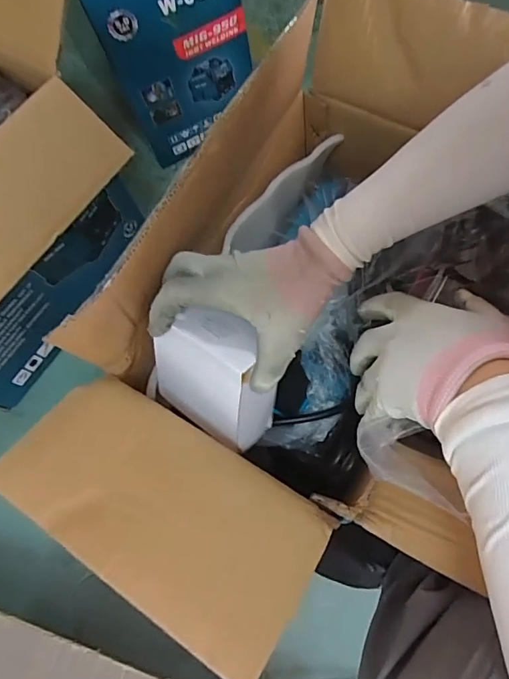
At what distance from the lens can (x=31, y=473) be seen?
343 millimetres

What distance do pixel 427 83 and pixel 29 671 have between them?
0.752 m

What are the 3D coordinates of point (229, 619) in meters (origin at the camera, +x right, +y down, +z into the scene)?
(-0.013, 0.179, 0.307)

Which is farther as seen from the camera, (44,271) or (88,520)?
(44,271)

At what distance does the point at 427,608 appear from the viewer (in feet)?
0.954

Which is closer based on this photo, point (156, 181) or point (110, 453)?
point (110, 453)

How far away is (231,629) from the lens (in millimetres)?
303

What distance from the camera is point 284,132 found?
53.3 centimetres

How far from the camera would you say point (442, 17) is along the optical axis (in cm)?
37.6

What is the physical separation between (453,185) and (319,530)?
0.268 metres

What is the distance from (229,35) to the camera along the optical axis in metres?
0.751

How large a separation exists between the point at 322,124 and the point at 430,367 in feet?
1.267

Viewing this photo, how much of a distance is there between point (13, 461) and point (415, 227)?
1.109ft

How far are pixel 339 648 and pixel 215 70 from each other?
3.088 ft

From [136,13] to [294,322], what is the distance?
610mm

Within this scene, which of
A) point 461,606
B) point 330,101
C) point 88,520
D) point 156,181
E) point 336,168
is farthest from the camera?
point 156,181

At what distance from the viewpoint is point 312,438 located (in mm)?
455

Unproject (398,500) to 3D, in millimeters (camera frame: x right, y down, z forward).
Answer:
(106, 114, 323)

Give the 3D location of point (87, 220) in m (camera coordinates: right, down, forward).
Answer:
(-0.252, -0.190, 0.723)

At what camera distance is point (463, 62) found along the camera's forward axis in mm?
393

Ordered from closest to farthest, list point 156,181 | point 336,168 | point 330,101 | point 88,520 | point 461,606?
point 461,606, point 88,520, point 330,101, point 336,168, point 156,181

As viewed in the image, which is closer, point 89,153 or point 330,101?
point 330,101

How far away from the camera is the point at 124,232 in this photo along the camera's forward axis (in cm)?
80.9
